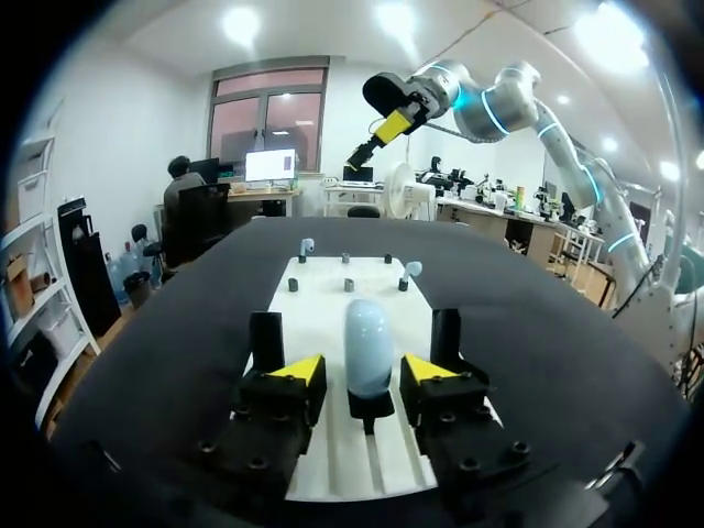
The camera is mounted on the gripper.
Can you tell how far the spot at column 501, row 212 is from the camera (cm)? Tell me briefly.
I'd estimate 139 cm.
Which of the spot at column 463, row 167 and the spot at column 542, row 378 is at the greater distance from the camera? Tell me briefly.
The spot at column 463, row 167 is the farther one.
Depth to the spot at column 300, row 95, please. [cm] Tell me briefly.
I'd say 220 cm.
Order the spot at column 198, row 194 and the spot at column 512, row 156 by distance to the camera: which is closest? Tell me briefly.
The spot at column 198, row 194, it seems.
Give the depth of the spot at column 230, row 122 relative to the camera. [cm] Tell me briefly.
223 cm.
So how far is the spot at column 198, row 194 from the spot at column 501, row 212 (cm)? Tell me briefly.
About 213 cm.
